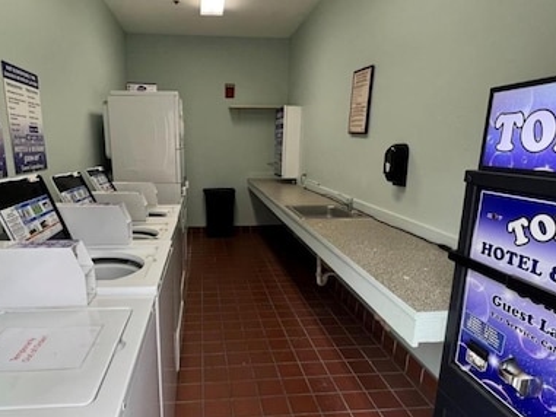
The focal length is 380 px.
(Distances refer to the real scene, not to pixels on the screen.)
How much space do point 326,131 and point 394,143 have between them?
1.56 metres

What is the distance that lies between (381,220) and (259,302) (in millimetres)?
1378

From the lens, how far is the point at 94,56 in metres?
3.69

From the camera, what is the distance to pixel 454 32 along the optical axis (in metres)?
2.16

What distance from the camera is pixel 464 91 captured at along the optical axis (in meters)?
2.05

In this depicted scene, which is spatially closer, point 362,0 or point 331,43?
point 362,0

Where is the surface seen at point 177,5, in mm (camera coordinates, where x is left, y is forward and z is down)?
(1151, 4302, -2253)

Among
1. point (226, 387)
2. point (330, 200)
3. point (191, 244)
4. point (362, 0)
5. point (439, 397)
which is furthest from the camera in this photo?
point (191, 244)

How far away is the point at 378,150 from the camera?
2943 mm

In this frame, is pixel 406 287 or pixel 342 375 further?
pixel 342 375

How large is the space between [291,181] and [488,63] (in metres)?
3.70

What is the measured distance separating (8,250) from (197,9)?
13.7ft

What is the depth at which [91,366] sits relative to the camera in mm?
843

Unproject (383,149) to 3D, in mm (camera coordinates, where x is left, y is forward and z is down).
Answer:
(-737, 2874, -413)

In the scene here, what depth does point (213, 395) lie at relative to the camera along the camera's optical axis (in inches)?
84.0

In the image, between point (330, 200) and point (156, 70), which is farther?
point (156, 70)

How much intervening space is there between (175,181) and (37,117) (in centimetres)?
181

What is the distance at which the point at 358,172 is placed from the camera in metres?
3.31

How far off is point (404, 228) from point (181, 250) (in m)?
2.05

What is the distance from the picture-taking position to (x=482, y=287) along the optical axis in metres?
1.15

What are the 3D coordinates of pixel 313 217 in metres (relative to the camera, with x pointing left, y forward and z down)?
(-0.26, 3.06, 0.09)

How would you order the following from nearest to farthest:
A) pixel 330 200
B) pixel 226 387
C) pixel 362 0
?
1. pixel 226 387
2. pixel 362 0
3. pixel 330 200

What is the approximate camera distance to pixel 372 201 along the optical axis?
301cm
